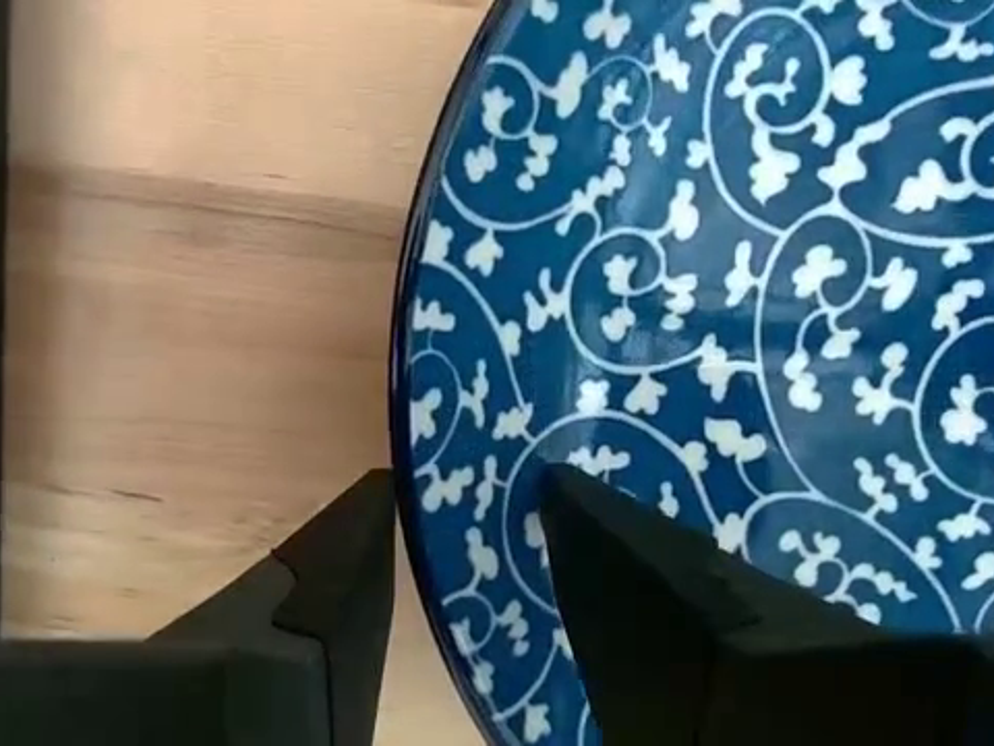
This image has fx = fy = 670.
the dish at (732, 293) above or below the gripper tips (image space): above
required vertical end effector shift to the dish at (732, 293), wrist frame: 31 millimetres up
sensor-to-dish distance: 111 millimetres
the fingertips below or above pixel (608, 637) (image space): above
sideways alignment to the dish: 43 millimetres to the right
